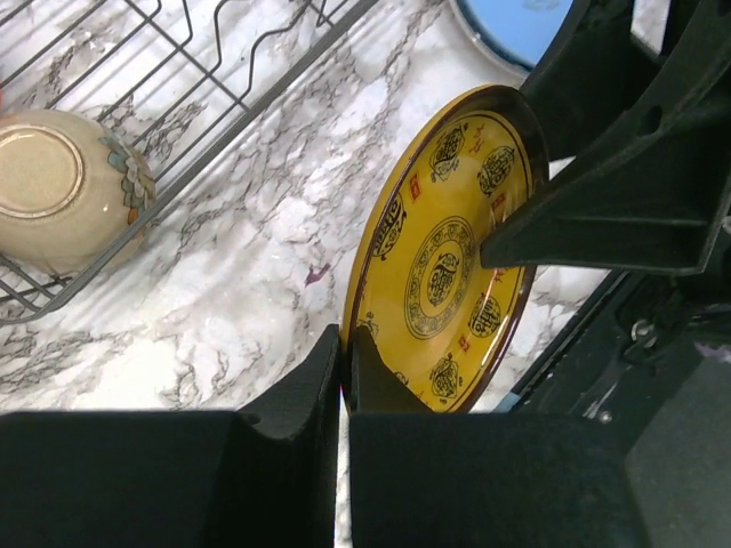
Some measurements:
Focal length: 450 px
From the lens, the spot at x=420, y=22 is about 43 cm away.
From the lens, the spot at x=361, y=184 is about 40 cm away.
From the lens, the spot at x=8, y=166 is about 26 cm away.
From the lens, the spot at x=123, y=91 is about 36 cm away.
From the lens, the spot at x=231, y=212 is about 37 cm away.
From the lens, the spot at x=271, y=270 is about 38 cm away.
